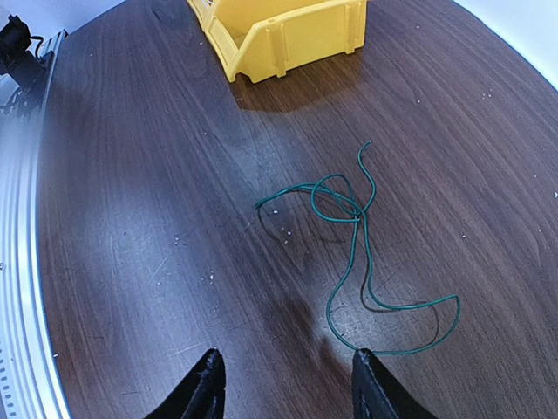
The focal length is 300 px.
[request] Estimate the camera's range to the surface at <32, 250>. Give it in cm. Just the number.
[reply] 26
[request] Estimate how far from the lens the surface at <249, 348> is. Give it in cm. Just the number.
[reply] 21
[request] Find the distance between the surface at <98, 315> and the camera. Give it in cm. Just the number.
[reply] 23
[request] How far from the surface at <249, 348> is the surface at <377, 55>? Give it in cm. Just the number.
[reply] 34
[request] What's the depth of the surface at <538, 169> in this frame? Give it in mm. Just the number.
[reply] 229
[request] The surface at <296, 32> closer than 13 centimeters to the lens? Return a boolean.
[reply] False
